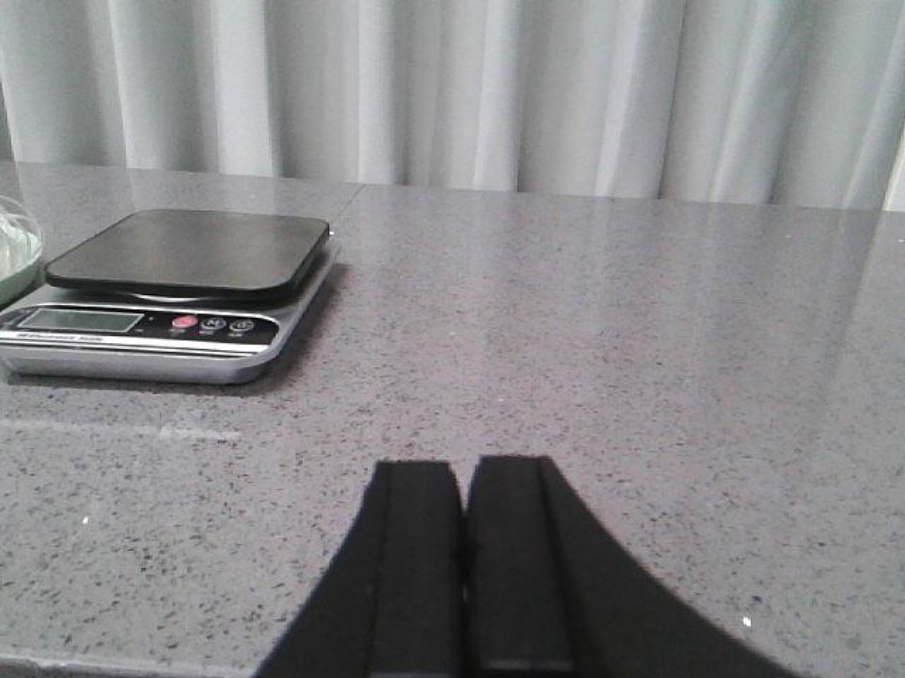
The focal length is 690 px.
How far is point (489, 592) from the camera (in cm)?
7.9
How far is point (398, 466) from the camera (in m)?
0.106
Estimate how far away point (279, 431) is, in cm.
30.9
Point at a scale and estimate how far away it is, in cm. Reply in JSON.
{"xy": [170, 288], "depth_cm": 37.3}
